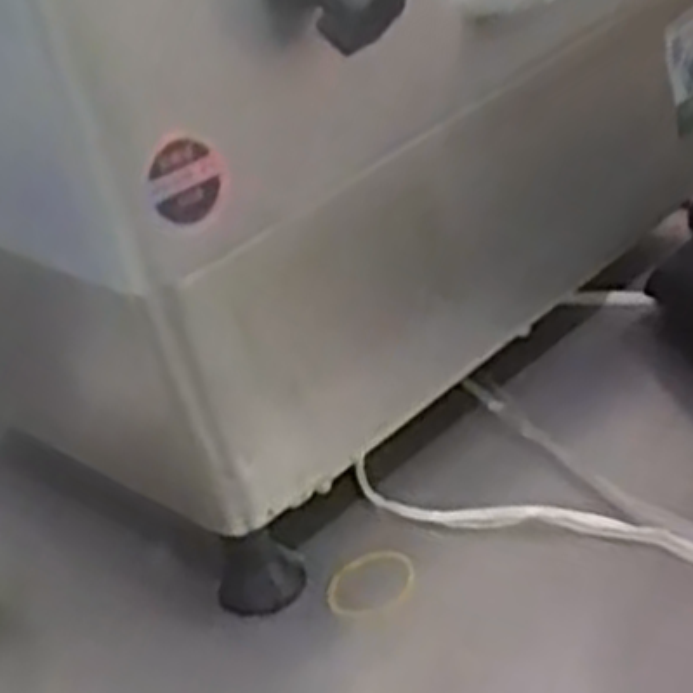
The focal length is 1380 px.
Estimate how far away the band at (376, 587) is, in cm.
62.5
